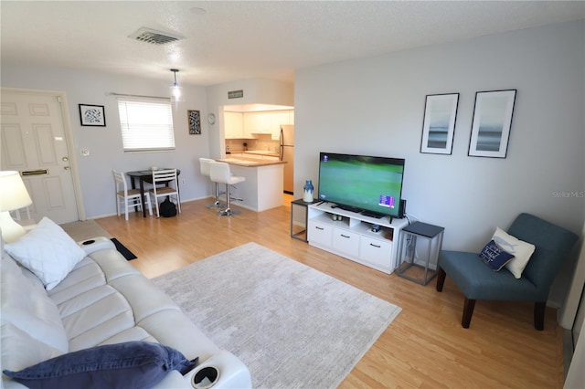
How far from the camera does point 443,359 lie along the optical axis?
6.61 feet

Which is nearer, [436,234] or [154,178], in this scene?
[436,234]

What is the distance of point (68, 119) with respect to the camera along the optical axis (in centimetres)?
443

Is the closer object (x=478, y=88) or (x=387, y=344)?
(x=387, y=344)

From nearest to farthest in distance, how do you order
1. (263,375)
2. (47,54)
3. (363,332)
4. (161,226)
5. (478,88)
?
(263,375), (363,332), (478,88), (47,54), (161,226)

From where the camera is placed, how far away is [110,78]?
4.73m

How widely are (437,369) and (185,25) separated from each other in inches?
131

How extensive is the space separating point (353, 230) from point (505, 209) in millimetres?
1531

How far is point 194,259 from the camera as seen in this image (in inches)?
137

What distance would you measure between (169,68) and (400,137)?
3454 millimetres

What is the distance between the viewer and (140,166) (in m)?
5.38

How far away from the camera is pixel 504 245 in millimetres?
2441

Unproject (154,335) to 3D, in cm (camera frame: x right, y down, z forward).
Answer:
(-76, 77, 153)

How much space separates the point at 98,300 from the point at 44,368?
38.1 inches

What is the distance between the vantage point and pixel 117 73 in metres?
4.68

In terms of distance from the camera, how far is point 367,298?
2.72 metres

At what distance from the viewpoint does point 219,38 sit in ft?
9.09

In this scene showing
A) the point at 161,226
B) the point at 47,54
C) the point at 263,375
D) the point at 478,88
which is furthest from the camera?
the point at 161,226

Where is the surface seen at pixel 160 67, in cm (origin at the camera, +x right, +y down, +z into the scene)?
(-195, -188, 413)

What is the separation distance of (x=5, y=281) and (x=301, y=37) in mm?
2849

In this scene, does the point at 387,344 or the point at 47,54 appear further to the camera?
the point at 47,54

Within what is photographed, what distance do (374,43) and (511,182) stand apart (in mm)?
1903

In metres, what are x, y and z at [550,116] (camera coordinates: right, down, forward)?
(2.22, -0.67, 2.41)
